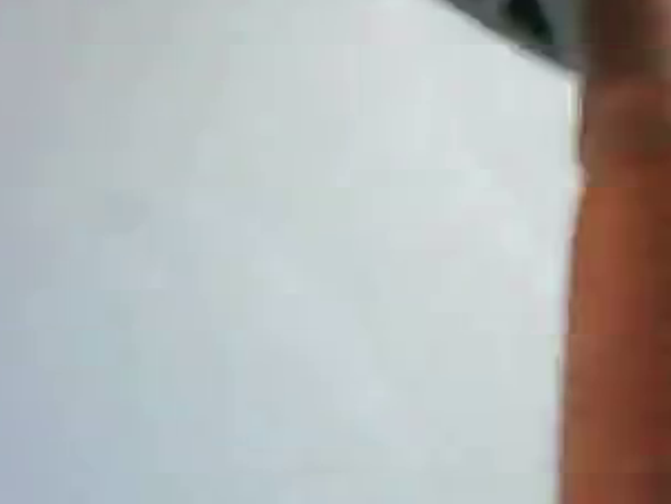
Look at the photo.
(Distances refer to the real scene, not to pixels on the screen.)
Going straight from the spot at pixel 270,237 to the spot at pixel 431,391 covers 4.9 centimetres.
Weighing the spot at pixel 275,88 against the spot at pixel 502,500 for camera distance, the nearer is the spot at pixel 275,88.
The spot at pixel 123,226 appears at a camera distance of 20.9 centimetres.
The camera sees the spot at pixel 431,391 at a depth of 21.8 centimetres.
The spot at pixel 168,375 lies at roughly 22.6 centimetres from the camera.
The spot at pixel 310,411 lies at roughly 22.5 centimetres from the camera.
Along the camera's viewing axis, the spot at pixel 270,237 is 20.5 centimetres out.
